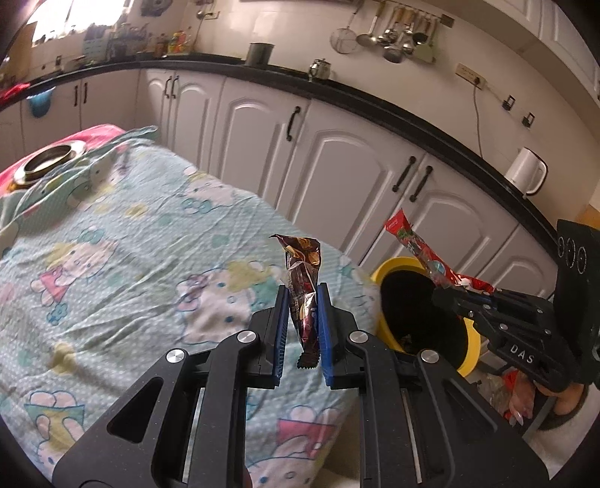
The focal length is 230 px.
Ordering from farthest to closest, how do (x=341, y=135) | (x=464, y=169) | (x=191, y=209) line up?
(x=341, y=135) > (x=464, y=169) > (x=191, y=209)

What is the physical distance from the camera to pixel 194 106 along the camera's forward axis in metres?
0.874

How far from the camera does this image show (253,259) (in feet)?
0.851

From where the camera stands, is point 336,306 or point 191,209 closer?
point 336,306

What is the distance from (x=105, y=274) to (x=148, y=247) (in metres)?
0.062

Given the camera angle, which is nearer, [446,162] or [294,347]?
[294,347]

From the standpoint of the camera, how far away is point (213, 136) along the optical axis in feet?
2.964

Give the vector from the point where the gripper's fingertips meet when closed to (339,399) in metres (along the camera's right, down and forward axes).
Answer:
(0.035, 0.106, 0.034)

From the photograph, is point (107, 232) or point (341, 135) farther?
point (341, 135)

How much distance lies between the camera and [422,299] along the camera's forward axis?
1.530ft

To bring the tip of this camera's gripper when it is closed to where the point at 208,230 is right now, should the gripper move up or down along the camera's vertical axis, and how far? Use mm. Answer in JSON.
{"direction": "up", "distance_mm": 45}

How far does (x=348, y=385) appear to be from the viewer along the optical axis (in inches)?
2.57

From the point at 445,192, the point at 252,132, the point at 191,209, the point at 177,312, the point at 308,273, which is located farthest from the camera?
the point at 252,132

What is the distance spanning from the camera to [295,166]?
0.797 metres

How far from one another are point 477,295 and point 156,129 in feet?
2.081

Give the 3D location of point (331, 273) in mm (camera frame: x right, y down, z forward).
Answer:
(39, 43, 283)

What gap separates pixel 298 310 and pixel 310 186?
732mm

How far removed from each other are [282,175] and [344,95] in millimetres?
375

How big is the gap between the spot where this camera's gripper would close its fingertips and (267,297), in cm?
10.6

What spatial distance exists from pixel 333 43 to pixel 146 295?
1370 millimetres

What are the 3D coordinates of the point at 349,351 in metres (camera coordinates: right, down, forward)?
(0.018, 0.041, 0.075)

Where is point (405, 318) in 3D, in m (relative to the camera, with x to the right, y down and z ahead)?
(0.259, 0.196, 0.504)

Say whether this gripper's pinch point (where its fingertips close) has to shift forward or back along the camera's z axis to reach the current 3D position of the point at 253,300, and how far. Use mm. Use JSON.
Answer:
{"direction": "forward", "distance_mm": 90}

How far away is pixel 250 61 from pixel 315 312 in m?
1.301

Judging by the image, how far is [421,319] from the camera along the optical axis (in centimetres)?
47.9

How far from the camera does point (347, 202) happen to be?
0.772m

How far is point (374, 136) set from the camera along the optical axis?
62.1 cm
